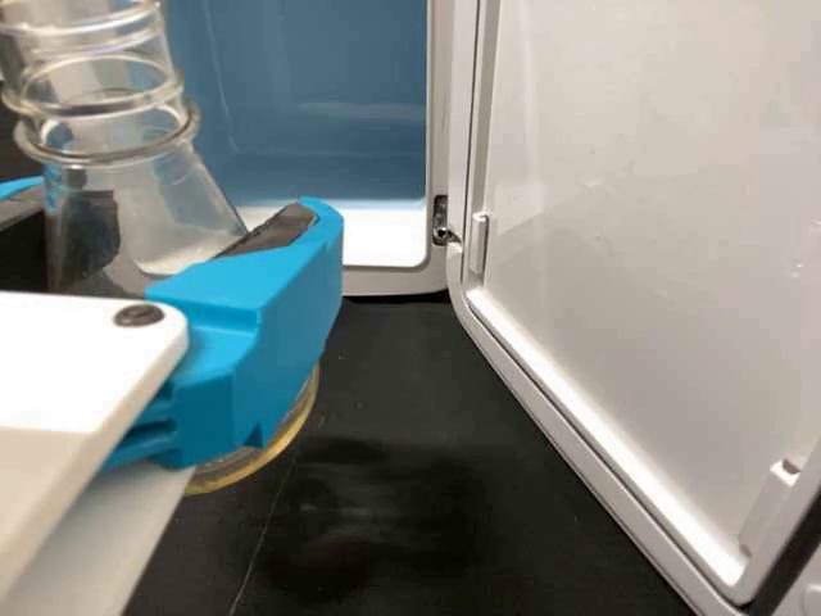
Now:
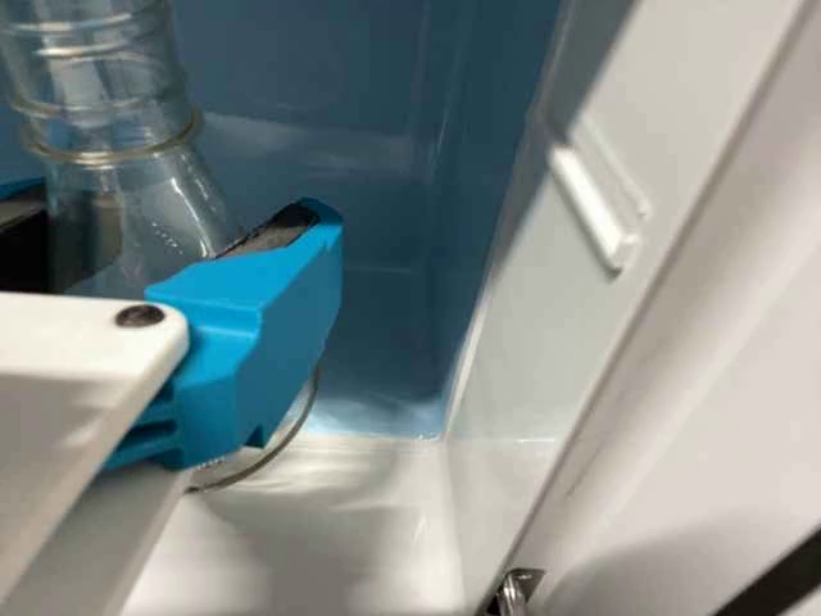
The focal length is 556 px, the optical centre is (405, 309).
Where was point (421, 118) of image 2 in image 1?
[415, 39]
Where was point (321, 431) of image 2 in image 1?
[356, 210]
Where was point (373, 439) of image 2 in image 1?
[386, 212]
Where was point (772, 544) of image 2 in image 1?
[471, 60]
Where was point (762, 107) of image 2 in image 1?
out of view
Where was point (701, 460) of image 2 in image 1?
[458, 52]
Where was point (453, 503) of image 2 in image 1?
[425, 223]
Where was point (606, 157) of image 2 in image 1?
out of view
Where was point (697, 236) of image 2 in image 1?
out of view
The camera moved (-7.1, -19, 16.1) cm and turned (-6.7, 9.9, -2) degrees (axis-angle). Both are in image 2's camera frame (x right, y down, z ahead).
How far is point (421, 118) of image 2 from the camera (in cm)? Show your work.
Match in image 1: (415, 39)
Lens distortion: small
With the camera's turn undone = (415, 39) rotated by (6.7, -9.9, 2) degrees = (327, -51)
Disparity in y = -51 - 118 = -169 px
Pixels from centre = -51 - 309 = -360 px
Depth = (focal length × move down - pixels from centre × move ahead) / disparity = (556 × (-19) - (-360) × 16.1) / (-169) = (-10564 - (-5796)) / (-169) = -4768 / (-169) = 28.2 cm
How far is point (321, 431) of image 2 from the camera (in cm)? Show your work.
Match in image 1: (356, 210)
Lens distortion: small
With the camera's turn undone = (356, 210) rotated by (6.7, -9.9, 2) degrees = (259, 133)
Disparity in y = 133 - 431 = -298 px
Pixels from centre = 133 - 309 = -176 px
Depth = (focal length × move down - pixels from centre × move ahead) / disparity = (556 × (-19) - (-176) × 16.1) / (-298) = (-10564 - (-2833.6)) / (-298) = -7730.4 / (-298) = 25.9 cm
